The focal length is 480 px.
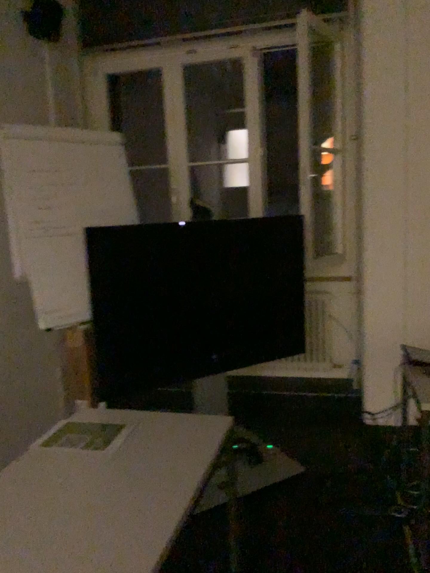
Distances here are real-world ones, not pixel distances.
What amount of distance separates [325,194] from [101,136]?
1597 millimetres

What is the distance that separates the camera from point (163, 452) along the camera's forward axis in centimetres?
145

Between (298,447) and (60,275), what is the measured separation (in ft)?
5.57

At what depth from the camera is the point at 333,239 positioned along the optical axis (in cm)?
355

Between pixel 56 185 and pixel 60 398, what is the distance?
147cm

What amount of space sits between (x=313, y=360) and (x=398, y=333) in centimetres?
79

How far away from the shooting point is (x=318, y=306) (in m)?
3.57

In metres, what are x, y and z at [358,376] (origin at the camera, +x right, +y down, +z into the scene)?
(1.08, 0.72, 3.59)

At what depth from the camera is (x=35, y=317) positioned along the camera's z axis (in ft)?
9.17

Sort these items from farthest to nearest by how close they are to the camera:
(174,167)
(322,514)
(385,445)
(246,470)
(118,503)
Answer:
(174,167)
(385,445)
(246,470)
(322,514)
(118,503)

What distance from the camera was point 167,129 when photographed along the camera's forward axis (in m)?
3.70

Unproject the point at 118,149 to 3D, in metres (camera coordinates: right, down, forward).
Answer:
(-0.58, -0.79, 2.91)

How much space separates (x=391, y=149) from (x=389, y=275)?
2.48ft

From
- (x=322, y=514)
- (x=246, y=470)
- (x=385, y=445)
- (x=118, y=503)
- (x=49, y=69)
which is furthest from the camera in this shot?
(x=49, y=69)

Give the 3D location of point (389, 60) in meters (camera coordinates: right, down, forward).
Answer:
(1.03, -1.29, 2.83)

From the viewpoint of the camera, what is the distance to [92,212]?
2727mm

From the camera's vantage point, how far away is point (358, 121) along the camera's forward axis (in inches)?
128

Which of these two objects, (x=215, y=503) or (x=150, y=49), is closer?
(x=215, y=503)

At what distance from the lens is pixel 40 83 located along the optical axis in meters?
3.10

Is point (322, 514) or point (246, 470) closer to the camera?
point (322, 514)

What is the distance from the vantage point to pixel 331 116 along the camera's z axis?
3.44 m

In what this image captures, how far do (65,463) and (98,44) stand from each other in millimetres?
3225

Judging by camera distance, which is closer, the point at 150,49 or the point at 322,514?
the point at 322,514
